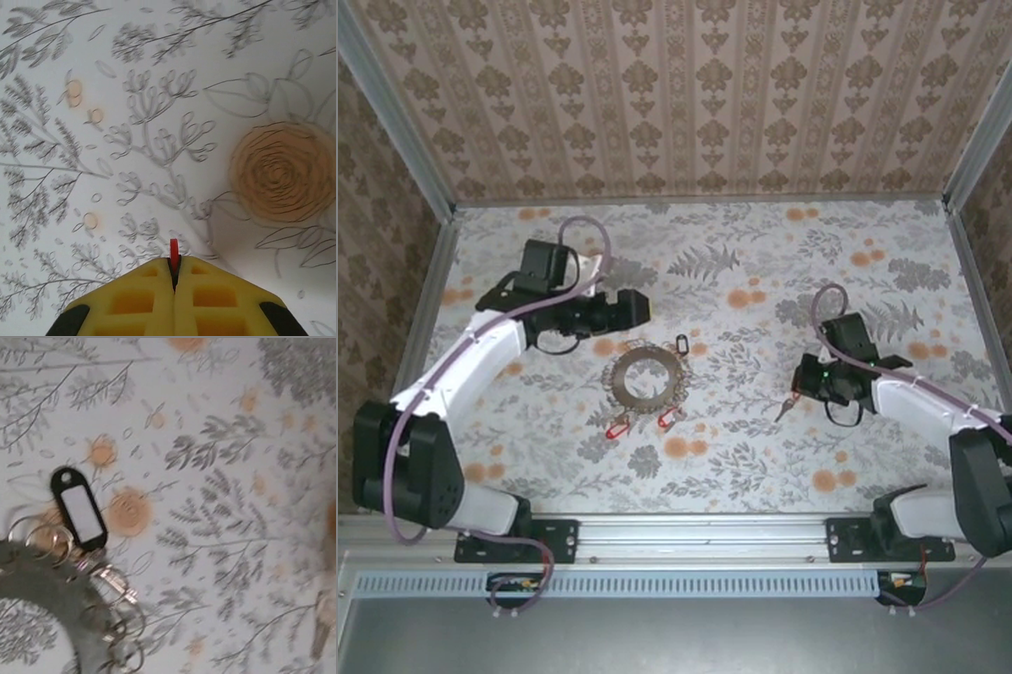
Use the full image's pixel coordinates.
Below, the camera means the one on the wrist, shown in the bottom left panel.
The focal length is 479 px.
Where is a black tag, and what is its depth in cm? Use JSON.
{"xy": [77, 505], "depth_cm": 26.1}
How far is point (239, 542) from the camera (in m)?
0.34
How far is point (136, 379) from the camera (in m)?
0.30
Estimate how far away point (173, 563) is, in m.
0.30
